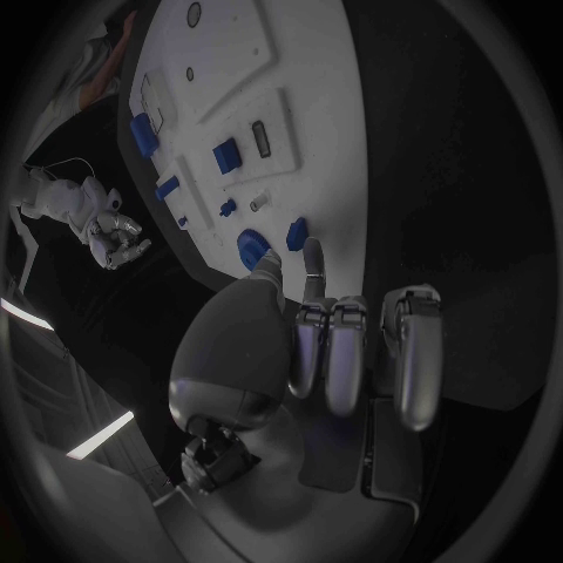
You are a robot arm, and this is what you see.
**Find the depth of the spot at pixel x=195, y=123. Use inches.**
Looks like 4.8 inches.

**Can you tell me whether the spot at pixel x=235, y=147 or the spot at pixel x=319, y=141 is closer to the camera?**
The spot at pixel x=319, y=141 is nearer.

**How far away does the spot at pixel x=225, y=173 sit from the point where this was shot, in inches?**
Depth: 4.9 inches.

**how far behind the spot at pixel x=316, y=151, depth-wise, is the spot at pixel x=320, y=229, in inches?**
1.7 inches more distance.

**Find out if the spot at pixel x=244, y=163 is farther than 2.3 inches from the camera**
Yes.

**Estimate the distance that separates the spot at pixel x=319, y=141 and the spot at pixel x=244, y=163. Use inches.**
Roughly 2.9 inches.

